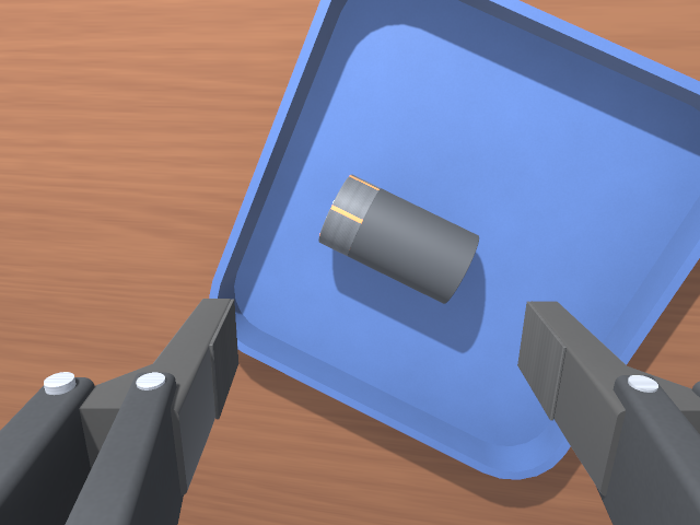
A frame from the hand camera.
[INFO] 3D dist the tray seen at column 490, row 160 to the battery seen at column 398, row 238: 6 centimetres
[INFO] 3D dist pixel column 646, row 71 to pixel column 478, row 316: 12 centimetres
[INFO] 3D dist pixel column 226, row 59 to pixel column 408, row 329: 15 centimetres
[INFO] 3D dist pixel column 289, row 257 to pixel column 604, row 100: 15 centimetres
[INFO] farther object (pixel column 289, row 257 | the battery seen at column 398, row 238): pixel column 289, row 257
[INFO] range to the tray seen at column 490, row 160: 23 centimetres
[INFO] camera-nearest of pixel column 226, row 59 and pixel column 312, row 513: pixel column 226, row 59
